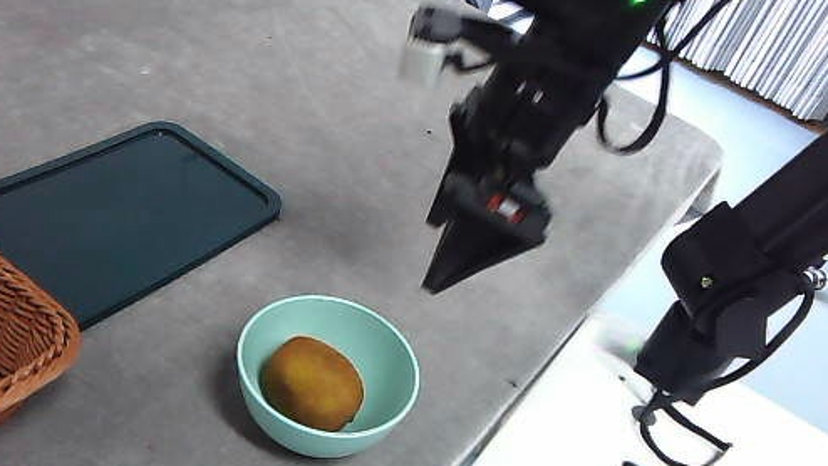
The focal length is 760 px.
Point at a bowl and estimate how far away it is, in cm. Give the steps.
Position in the image: (379, 352)
Edges: (240, 376), (418, 376)
Span in the image = 418 − 240 = 178 px
Physical span ≈ 11.8 cm
Distance = focal length × physical span ÷ span in the image = 760 × 11.8 ÷ 178 = 50.4 cm
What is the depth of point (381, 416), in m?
0.503
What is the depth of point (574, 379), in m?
0.606
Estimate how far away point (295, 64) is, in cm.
88.4
